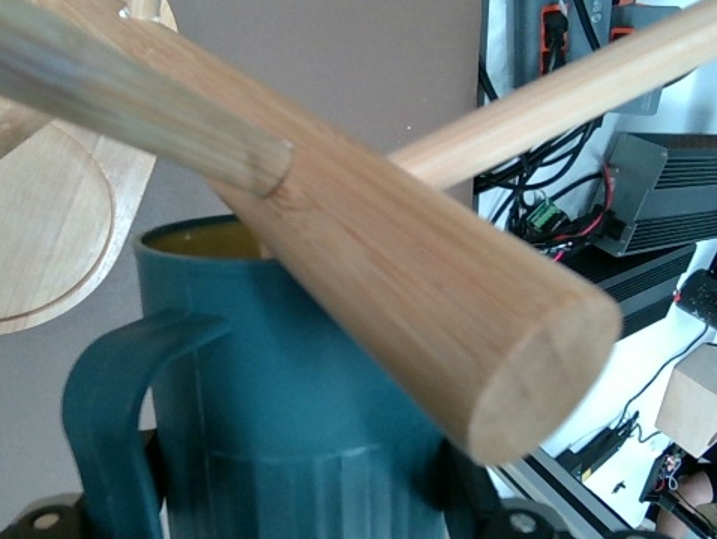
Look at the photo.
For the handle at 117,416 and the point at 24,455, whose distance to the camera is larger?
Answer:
the point at 24,455
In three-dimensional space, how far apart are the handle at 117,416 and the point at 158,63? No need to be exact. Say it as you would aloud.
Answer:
nine centimetres
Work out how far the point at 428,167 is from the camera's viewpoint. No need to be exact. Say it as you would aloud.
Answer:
ten centimetres
